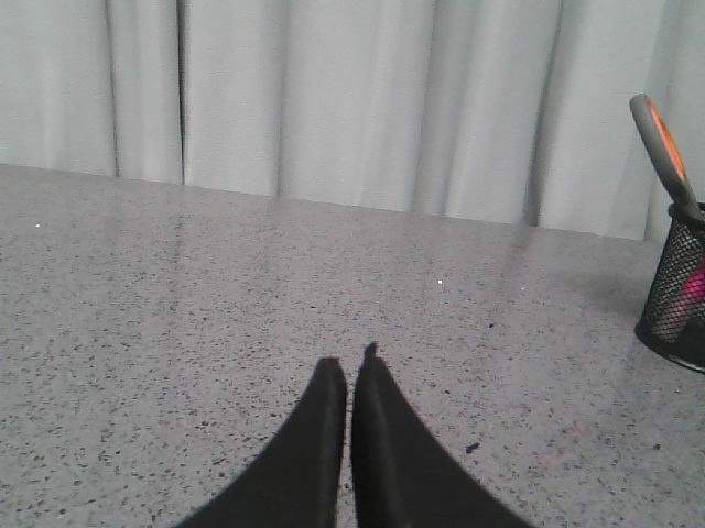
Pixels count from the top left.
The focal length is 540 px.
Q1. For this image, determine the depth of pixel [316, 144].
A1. 25 in

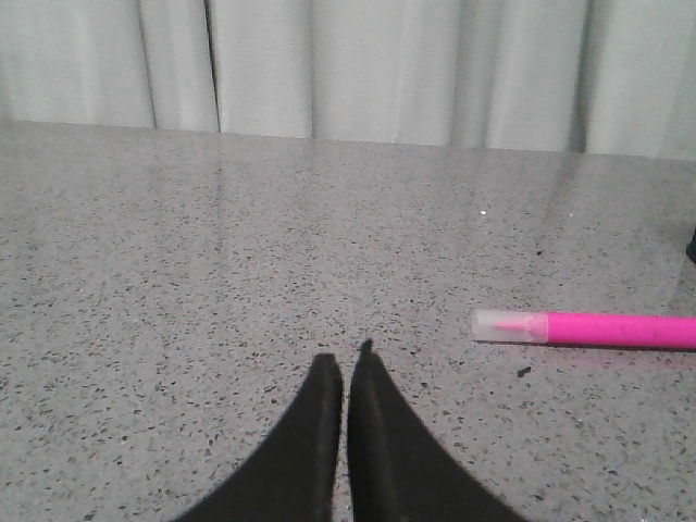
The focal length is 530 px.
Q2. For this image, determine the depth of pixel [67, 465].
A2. 8 in

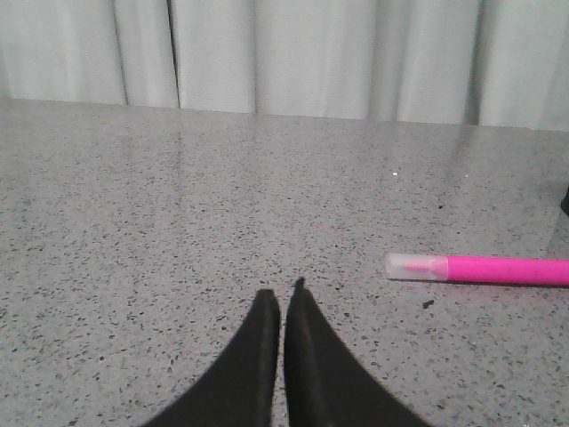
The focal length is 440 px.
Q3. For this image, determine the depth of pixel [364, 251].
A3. 12 in

